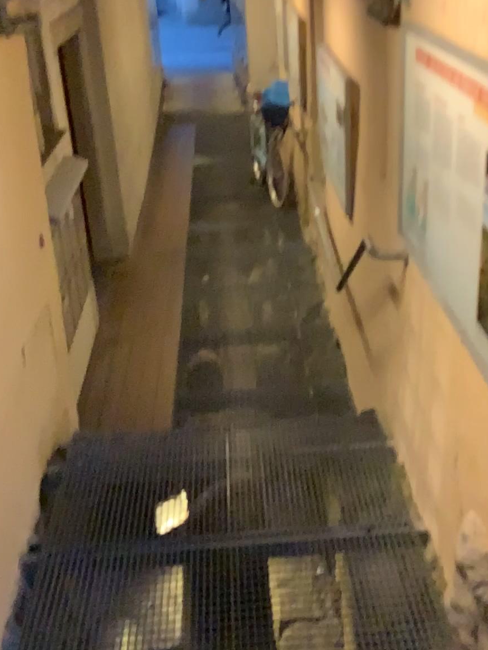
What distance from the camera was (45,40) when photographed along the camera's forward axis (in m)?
4.56

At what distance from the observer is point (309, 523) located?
3844 mm

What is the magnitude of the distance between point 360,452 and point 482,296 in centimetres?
175

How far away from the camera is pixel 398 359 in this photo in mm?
4218

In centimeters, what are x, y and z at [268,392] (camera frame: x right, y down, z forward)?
(14, 38, 496)

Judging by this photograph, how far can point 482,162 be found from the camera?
8.49 feet

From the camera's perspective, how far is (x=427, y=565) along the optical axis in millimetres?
3598

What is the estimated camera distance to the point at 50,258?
4780 millimetres

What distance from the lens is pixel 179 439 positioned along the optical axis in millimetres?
4565

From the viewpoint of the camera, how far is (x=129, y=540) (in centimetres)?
382

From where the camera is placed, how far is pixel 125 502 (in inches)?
160

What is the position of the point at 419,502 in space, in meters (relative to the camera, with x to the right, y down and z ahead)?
(0.78, 0.79, 3.90)

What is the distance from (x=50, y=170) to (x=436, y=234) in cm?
245

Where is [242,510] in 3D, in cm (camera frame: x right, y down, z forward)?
(0, 84, 396)
